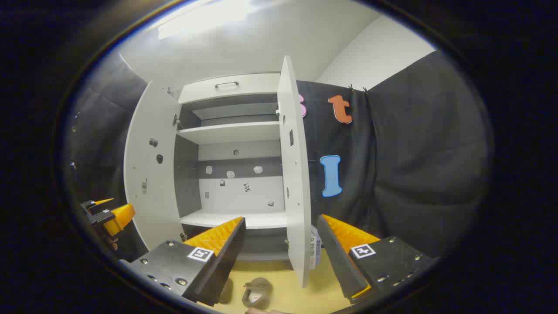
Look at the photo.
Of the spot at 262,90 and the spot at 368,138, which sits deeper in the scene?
The farther one is the spot at 368,138.
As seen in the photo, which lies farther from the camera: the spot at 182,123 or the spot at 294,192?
The spot at 182,123 is further.
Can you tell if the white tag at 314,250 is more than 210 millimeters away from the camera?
yes
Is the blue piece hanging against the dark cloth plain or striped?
Plain
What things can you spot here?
White cabinet, open doors, shelves, drawer, dark cloth, colourful cutout shapes, gripper fingers, ceiling light
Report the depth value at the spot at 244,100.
About 622 millimeters from the camera.
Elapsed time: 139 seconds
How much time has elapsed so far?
So far, 139 seconds have elapsed.
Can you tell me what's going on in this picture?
A gripper with orange and black fingers is in front of an open white cabinet, with dark cloth hanging on both sides.
